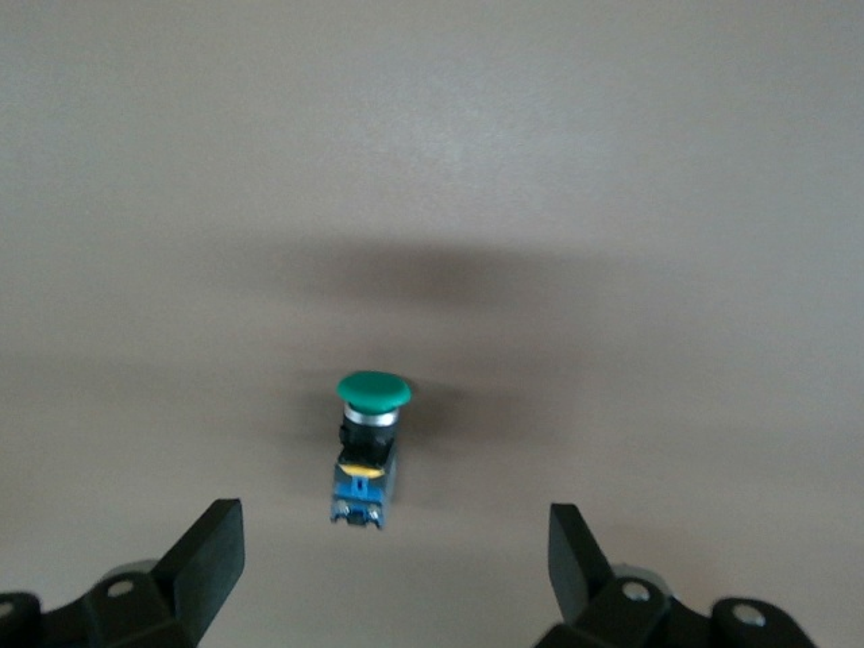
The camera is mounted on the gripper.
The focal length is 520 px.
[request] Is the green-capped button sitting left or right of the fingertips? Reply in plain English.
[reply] From what I can see, left.
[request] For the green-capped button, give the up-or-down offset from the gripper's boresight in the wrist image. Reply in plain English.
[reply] It's 1.4 centimetres up.
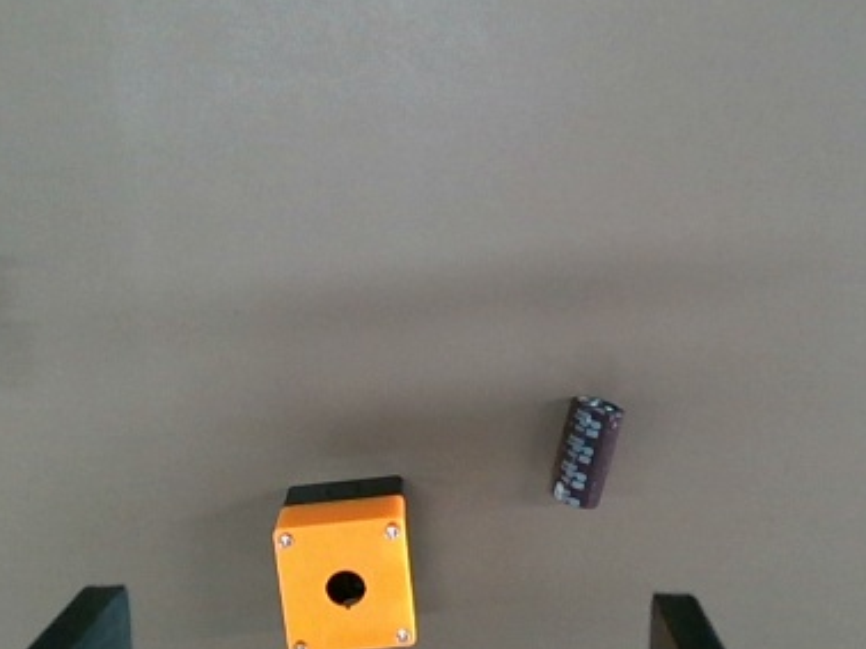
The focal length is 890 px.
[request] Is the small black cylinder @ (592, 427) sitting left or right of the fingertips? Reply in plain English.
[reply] From what I can see, right.
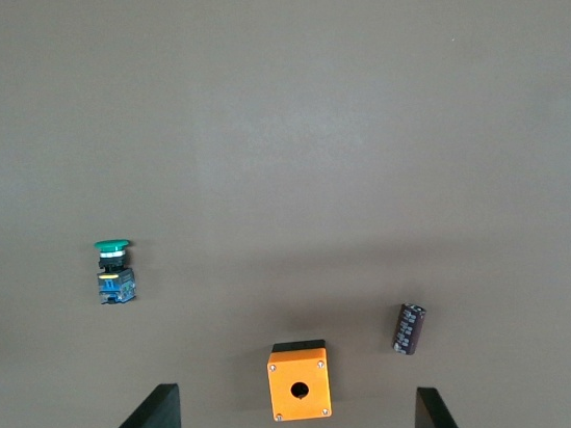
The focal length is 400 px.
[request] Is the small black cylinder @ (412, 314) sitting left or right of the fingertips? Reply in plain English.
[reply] From what I can see, right.
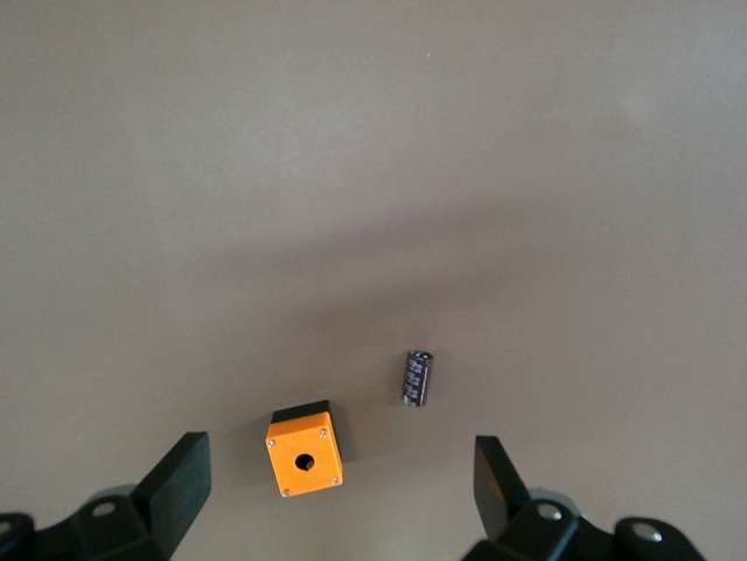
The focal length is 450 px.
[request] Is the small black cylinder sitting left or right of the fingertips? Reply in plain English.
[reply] From what I can see, right.
